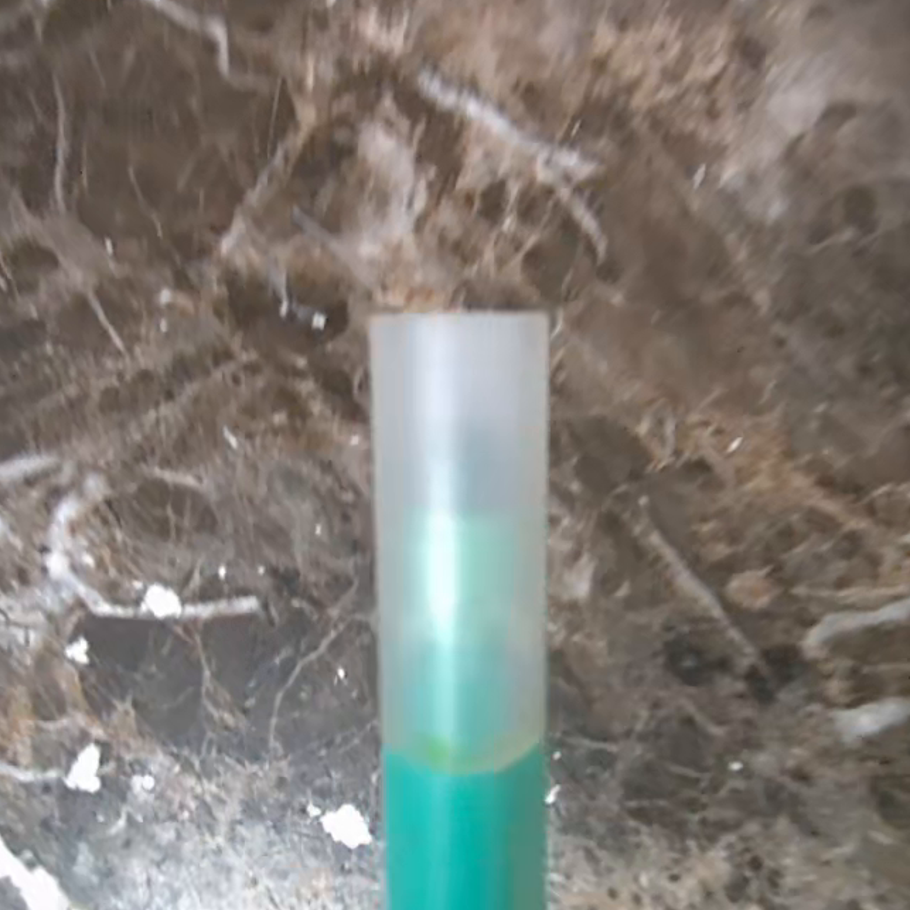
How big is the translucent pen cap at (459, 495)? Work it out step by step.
Physical size: about 3.5 cm
Edges: (459, 313), (459, 770)
Size in pixels = 770 - 313 = 457 px
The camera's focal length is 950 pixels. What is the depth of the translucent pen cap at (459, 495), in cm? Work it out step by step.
Depth = focal length * physical size / size in pixels = 950 * 3.5 / 457 = 7.3 cm
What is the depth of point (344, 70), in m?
0.227
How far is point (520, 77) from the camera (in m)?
0.217
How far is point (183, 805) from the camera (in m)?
0.211
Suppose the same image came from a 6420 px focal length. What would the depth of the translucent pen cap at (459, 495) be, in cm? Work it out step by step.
Depth = focal length * physical size / size in pixels = 6420 * 3.5 / 457 = 49.2 cm
